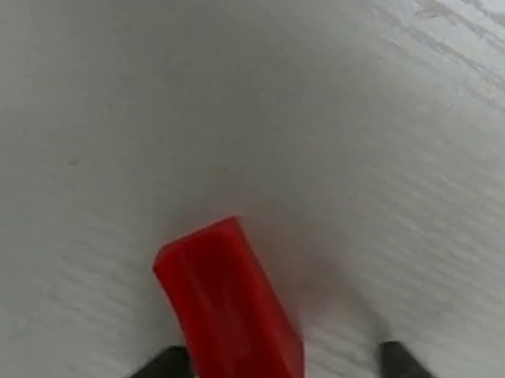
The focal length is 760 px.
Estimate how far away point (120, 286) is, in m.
0.147
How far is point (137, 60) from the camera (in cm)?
12.9
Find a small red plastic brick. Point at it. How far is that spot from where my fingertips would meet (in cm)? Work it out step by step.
Where the fingertips would meet: at (284, 360), depth ≈ 14.9 cm
Small red plastic brick: at (231, 319), depth ≈ 14.0 cm
Forward = object depth - fingertip depth = 14.0 - 14.9 = -0.9 cm
Right of the fingertips ≈ -0.9 cm
Down from the fingertips ≈ -0.9 cm
Straight-line distance = √(forward² + right² + down²) = √((-0.9)² + (-0.9)² + (-0.9)²) = 1.6 cm
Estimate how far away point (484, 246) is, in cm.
14.4
